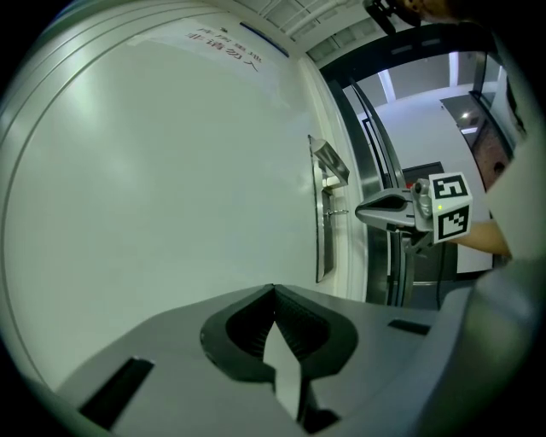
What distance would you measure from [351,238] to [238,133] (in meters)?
0.330

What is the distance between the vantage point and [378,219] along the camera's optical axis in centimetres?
18.5

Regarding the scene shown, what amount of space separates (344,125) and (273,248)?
0.553m

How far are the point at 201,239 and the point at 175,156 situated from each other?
0.283 ft

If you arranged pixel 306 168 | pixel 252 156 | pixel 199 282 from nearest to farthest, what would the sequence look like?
pixel 199 282 < pixel 252 156 < pixel 306 168

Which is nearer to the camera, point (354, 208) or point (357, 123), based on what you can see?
point (354, 208)

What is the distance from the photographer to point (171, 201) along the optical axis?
9.7 cm

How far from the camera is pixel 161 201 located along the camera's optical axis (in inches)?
3.59

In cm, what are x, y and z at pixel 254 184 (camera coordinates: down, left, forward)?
(-4.4, 2.6, 16.1)

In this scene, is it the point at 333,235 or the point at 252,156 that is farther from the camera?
the point at 333,235

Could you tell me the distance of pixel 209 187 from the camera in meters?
0.123

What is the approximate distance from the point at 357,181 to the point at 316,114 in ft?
0.917

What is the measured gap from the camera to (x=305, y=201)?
23.4cm

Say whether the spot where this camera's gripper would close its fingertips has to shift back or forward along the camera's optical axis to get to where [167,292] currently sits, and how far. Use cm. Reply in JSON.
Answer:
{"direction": "back", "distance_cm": 2.6}

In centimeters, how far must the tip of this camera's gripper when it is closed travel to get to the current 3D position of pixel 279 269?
6.3

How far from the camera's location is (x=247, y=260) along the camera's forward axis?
14.2cm

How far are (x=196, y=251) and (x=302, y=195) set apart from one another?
7.43 inches

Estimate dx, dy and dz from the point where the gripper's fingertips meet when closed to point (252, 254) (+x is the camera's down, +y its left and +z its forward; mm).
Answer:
(-11, 33, 37)

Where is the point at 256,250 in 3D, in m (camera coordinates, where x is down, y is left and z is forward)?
(0.038, 0.022, 0.151)

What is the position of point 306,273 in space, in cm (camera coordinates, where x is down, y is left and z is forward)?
(9.5, -5.6, 21.0)

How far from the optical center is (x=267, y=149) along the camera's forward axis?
0.185 meters

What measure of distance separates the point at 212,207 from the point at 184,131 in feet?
0.304

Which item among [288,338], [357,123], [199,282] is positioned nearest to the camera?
[288,338]

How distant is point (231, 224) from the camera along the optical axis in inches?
5.31

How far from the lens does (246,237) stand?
144mm

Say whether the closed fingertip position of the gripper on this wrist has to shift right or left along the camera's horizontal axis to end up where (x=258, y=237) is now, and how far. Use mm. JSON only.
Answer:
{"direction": "left", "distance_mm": 28}

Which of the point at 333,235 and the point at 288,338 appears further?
the point at 333,235
